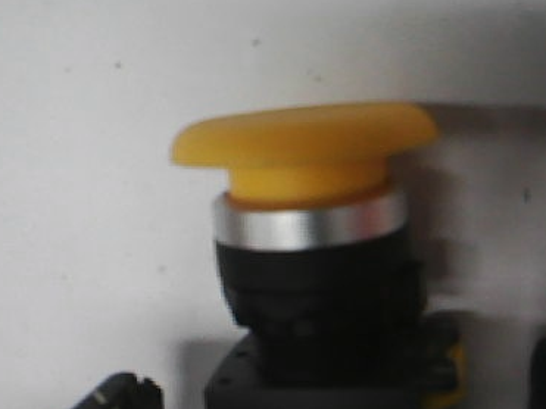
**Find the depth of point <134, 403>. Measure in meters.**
0.106 meters

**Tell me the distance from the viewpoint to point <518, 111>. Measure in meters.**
0.113 meters

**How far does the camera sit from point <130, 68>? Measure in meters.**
0.129 meters

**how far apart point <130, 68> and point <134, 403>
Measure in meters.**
0.058 meters

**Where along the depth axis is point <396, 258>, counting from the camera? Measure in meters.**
0.098 meters

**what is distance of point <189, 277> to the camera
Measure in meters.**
0.132 meters

